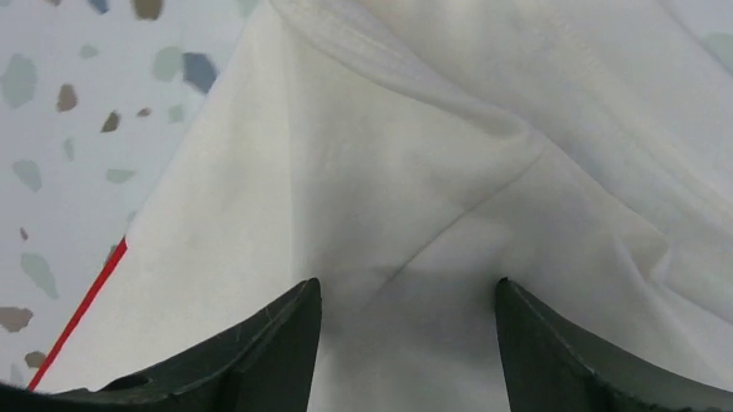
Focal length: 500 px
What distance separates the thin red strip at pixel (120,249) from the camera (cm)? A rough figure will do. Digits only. 19
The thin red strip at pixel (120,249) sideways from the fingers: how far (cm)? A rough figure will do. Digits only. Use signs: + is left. 11
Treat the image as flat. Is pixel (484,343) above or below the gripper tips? below
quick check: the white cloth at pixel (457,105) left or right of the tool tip right
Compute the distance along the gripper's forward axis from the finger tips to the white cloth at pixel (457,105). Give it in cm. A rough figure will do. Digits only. 4
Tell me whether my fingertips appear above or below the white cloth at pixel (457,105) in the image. below
